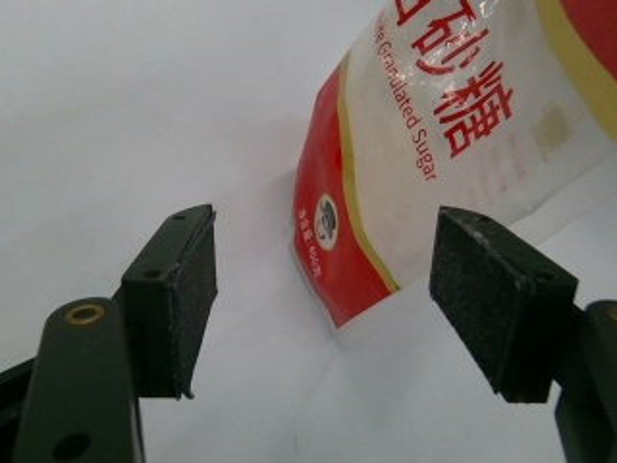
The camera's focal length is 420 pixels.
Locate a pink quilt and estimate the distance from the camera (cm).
Pink quilt not visible

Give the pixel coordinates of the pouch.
column 454, row 124

